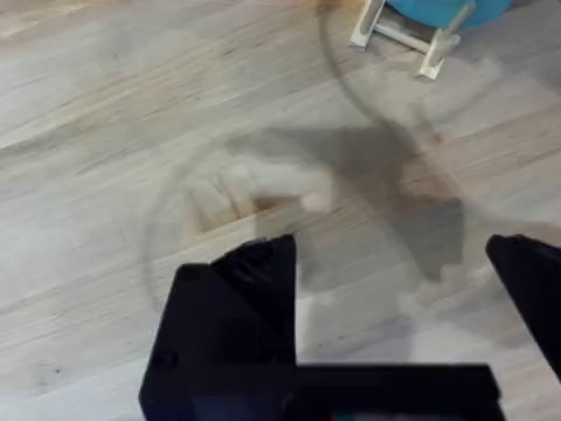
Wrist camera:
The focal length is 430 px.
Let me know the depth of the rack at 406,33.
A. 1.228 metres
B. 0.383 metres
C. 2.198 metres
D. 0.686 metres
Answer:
B
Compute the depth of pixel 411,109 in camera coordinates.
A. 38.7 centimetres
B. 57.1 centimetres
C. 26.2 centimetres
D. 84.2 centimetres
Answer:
A
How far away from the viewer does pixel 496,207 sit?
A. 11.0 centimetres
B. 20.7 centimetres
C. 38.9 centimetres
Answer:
C
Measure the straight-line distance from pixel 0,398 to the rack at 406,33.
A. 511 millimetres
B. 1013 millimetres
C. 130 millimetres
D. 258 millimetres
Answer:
A
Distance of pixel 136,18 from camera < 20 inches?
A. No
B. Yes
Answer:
B
